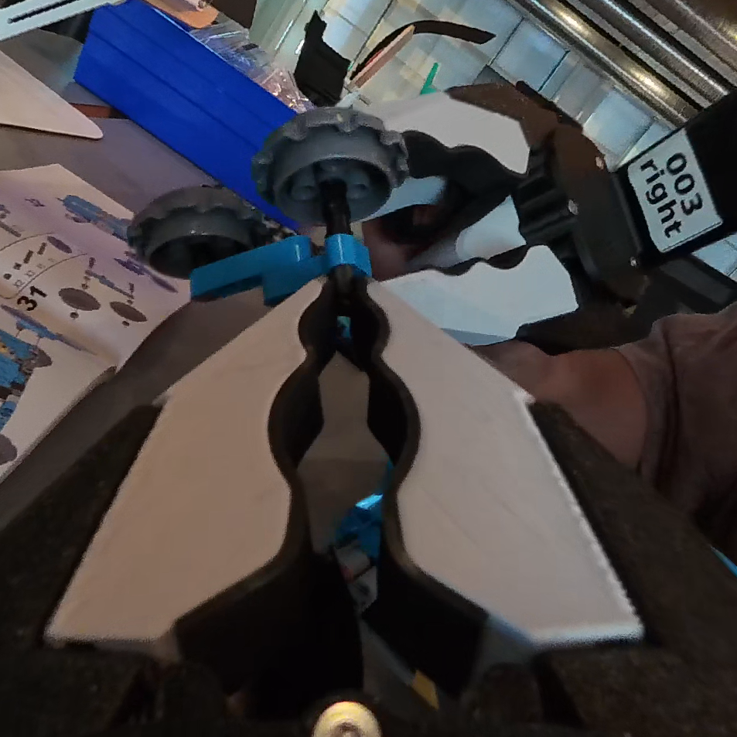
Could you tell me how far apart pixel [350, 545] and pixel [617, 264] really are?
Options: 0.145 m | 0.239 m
0.145 m
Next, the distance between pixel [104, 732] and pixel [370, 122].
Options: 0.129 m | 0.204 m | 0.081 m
0.129 m
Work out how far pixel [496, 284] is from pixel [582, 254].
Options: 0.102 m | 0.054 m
0.054 m
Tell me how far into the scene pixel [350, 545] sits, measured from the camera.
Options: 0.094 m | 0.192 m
0.192 m
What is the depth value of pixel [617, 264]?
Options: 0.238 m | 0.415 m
0.238 m
